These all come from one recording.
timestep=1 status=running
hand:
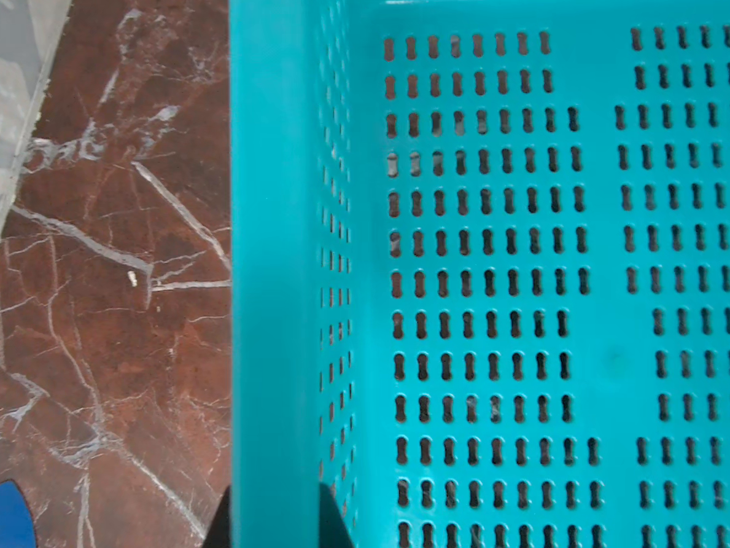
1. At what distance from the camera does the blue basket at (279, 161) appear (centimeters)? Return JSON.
{"value_cm": 6.1}
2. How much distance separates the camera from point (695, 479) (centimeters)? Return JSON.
{"value_cm": 18.4}
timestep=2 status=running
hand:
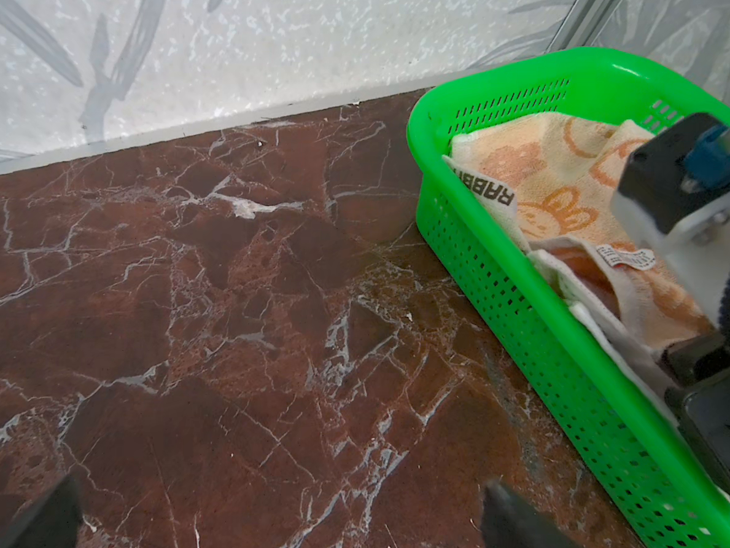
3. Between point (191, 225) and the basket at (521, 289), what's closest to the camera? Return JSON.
{"value": "basket at (521, 289)"}
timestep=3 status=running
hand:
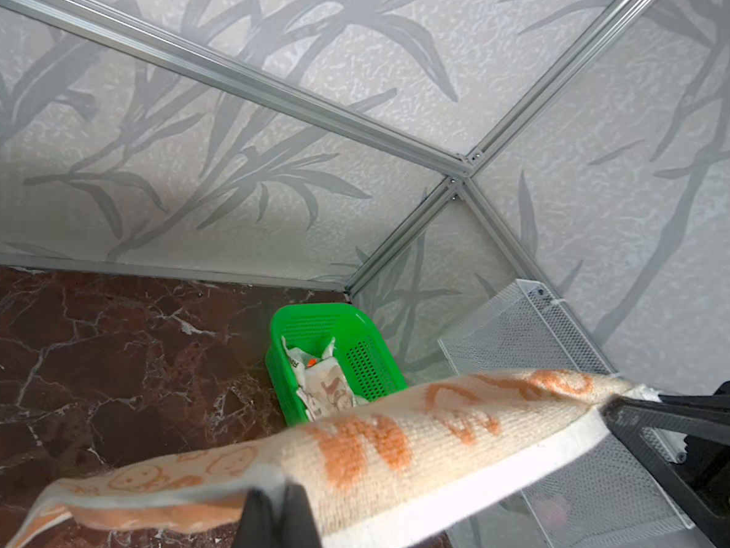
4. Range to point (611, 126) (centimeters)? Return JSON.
{"value_cm": 75.8}
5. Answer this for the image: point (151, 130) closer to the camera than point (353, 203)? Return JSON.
{"value": true}
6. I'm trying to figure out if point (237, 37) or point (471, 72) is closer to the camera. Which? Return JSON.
{"value": "point (237, 37)"}
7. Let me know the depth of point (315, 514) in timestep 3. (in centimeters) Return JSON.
{"value_cm": 9.9}
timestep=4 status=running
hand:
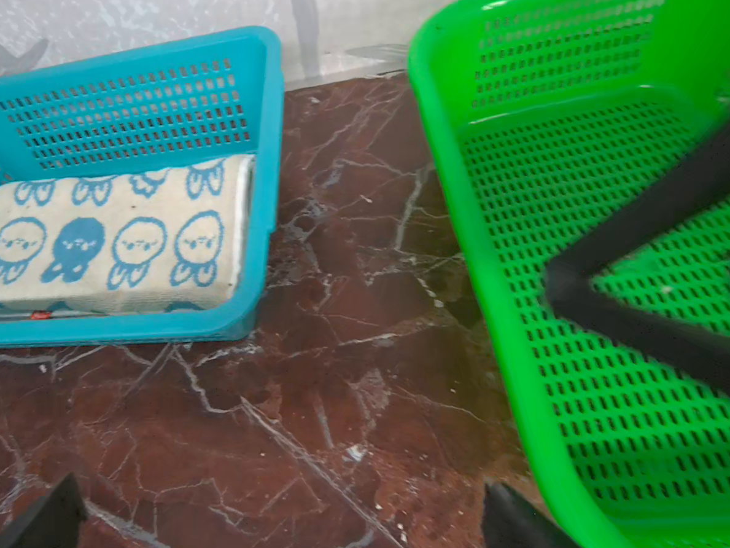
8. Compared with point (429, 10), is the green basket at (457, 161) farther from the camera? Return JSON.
{"value": false}
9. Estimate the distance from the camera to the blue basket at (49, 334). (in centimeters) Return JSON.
{"value_cm": 21.8}
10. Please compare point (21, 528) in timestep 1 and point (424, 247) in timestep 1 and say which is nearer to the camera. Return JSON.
{"value": "point (424, 247) in timestep 1"}
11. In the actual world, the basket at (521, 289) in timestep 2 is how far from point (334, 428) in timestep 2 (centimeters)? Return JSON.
{"value_cm": 14.3}
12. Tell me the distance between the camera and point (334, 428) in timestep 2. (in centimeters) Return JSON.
{"value_cm": 28.4}
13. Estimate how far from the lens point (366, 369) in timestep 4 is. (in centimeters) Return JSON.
{"value_cm": 31.4}
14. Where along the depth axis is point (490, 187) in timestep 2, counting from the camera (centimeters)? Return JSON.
{"value_cm": 28.4}
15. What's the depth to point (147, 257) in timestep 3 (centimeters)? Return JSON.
{"value_cm": 71.3}
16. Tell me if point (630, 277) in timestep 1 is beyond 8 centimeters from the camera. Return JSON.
{"value": true}
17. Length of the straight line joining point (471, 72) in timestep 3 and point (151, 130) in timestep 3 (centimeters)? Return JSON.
{"value_cm": 52.2}
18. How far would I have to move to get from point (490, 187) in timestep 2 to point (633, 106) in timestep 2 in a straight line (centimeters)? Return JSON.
{"value_cm": 22.9}
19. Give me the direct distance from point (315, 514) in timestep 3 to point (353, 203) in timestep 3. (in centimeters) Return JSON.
{"value_cm": 79.1}
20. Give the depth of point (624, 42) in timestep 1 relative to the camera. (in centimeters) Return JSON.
{"value_cm": 19.1}
